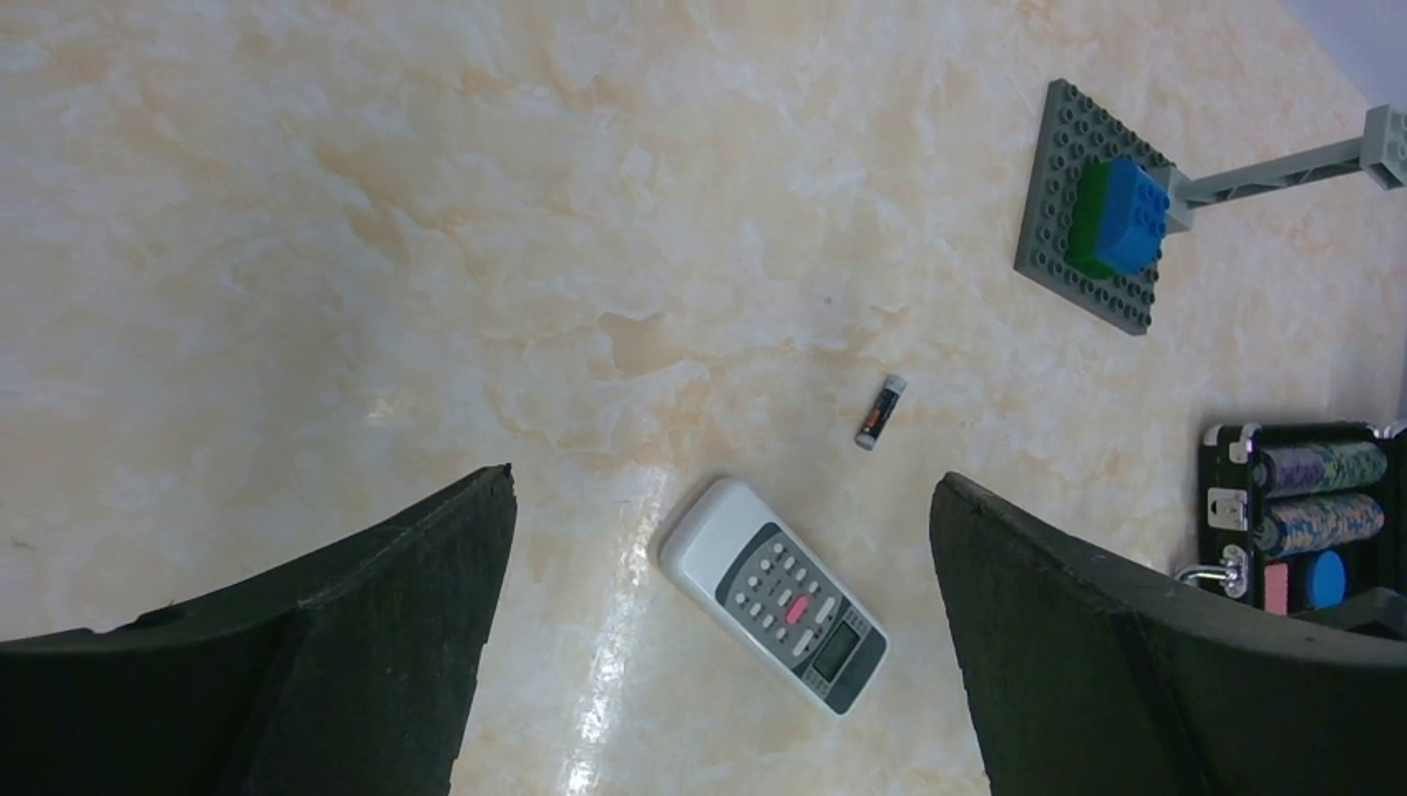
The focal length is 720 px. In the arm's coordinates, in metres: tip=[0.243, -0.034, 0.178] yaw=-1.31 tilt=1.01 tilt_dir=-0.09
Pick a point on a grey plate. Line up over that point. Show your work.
Grey plate: at (1062, 184)
Going straight down, the gripper lands at: (522, 465)
Gap right in the image ≈ 0.327 m
Gap up in the image ≈ 0.168 m
Image right, in the arm's axes = (cos(yaw), sin(yaw)) = (cos(-1.31), sin(-1.31)) = (0.258, -0.966)
Image up, in the arm's axes = (-sin(yaw), cos(yaw)) = (0.966, 0.258)
Move = gap right × image right + gap up × image up = 0.327 × (0.258, -0.966) + 0.168 × (0.966, 0.258) = (0.247, -0.273) m
Goal = tip + move = (0.243, -0.034) + (0.247, -0.273) = (0.490, -0.307) m
Length of the move = √(0.247² + (-0.273)²) = 0.368 m
Lined up already (within 0.02 m)? 0.368 ≥ 0.02, so no
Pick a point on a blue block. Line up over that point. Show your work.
Blue block: at (1132, 214)
Going straight down, the gripper lands at: (522, 465)
Gap right in the image ≈ 0.337 m
Gap up in the image ≈ 0.141 m
Image right, in the arm's axes = (cos(yaw), sin(yaw)) = (cos(-1.31), sin(-1.31)) = (0.258, -0.966)
Image up, in the arm's axes = (-sin(yaw), cos(yaw)) = (0.966, 0.258)
Move = gap right × image right + gap up × image up = 0.337 × (0.258, -0.966) + 0.141 × (0.966, 0.258) = (0.223, -0.289) m
Goal = tip + move = (0.243, -0.034) + (0.223, -0.289) = (0.466, -0.323) m
Length of the move = √(0.223² + (-0.289)²) = 0.365 m
Lined up already (within 0.02 m)? 0.365 ≥ 0.02, so no
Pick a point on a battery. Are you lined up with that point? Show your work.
Battery: at (880, 410)
Going straight down, the gripper lands at: (522, 465)
Gap right in the image ≈ 0.184 m
Gap up in the image ≈ 0.025 m
Image right, in the arm's axes = (cos(yaw), sin(yaw)) = (cos(-1.31), sin(-1.31)) = (0.258, -0.966)
Image up, in the arm's axes = (-sin(yaw), cos(yaw)) = (0.966, 0.258)
Move = gap right × image right + gap up × image up = 0.184 × (0.258, -0.966) + 0.025 × (0.966, 0.258) = (0.072, -0.171) m
Goal = tip + move = (0.243, -0.034) + (0.072, -0.171) = (0.315, -0.205) m
Length of the move = √(0.072² + (-0.171)²) = 0.186 m
Lined up (within 0.02 m)? 0.186 ≥ 0.02, so no
